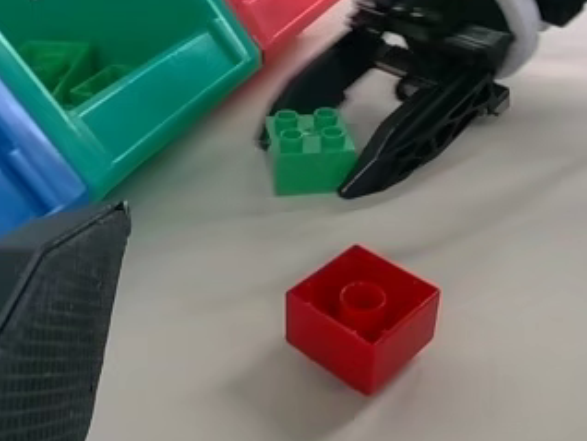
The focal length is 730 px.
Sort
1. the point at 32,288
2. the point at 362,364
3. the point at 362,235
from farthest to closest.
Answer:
the point at 362,235, the point at 362,364, the point at 32,288

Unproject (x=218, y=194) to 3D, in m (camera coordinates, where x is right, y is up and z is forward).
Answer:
(-0.029, 0.011, 0.291)

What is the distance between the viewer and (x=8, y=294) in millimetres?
71

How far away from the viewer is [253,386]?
0.693ft

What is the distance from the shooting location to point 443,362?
0.22 m

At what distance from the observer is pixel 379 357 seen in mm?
196

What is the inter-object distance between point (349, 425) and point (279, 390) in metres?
0.02

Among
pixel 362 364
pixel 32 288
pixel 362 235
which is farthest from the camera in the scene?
pixel 362 235

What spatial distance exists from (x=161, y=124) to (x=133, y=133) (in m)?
0.01

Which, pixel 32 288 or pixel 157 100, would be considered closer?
pixel 32 288

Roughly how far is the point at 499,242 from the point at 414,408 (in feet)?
0.27

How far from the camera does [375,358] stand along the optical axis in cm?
19.5

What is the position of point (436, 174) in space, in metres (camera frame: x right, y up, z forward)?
(0.059, 0.019, 0.297)

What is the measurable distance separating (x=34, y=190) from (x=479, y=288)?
14.4 centimetres

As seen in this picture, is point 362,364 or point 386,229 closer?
point 362,364

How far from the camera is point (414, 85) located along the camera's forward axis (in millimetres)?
317

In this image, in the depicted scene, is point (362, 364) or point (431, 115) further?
point (431, 115)

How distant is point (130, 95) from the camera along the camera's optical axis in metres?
0.26

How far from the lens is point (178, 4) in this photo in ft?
1.05

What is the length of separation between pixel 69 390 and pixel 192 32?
265mm

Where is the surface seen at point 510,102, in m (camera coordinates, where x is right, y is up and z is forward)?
(0.105, 0.057, 0.346)

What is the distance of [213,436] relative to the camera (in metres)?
0.20

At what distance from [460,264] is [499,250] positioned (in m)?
0.02
